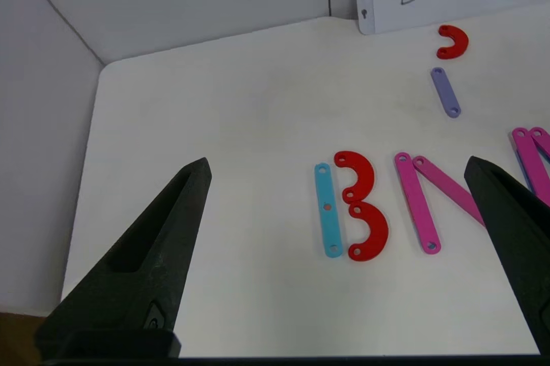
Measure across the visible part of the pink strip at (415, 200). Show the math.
Physical size ≈ 12.8 cm
Opposite edges: (399, 152), (434, 253)
Apparent size = √((434 − 399)² + (253 − 152)²) = 107 px
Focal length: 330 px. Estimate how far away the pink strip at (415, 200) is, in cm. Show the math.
Distance = focal length × physical size ÷ apparent size = 330 × 12.8 ÷ 107 = 39.5 cm
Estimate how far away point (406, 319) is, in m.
0.331
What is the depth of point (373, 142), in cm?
42.9
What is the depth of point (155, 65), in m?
0.549
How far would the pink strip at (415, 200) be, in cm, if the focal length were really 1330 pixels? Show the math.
Distance = focal length × physical size ÷ apparent size = 1330 × 12.8 ÷ 107 = 159.1 cm
